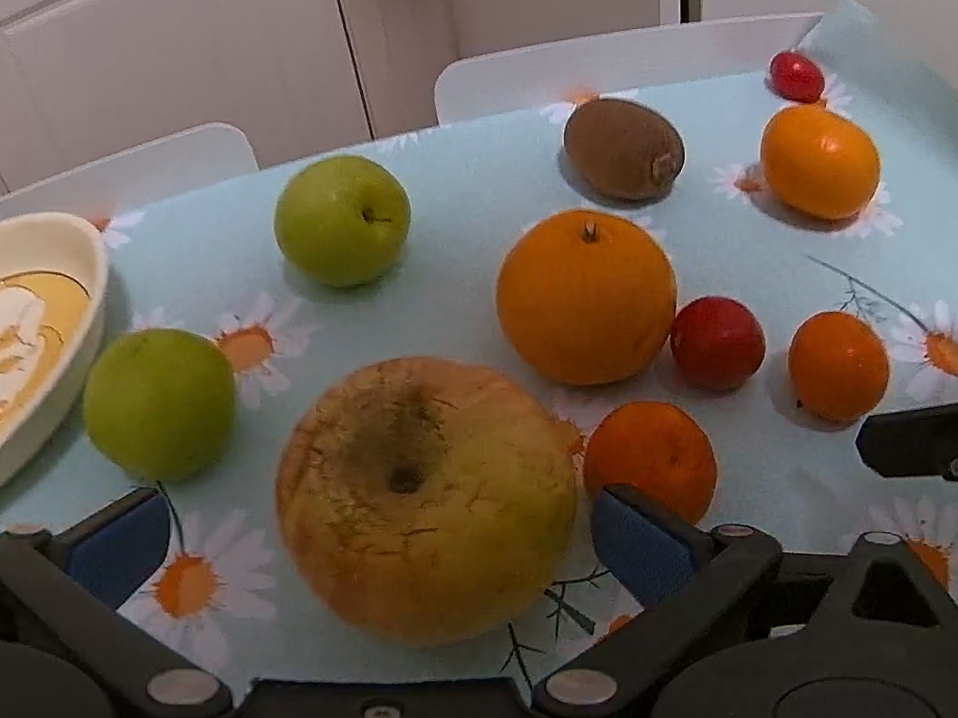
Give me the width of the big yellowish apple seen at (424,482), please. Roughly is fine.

7 cm.

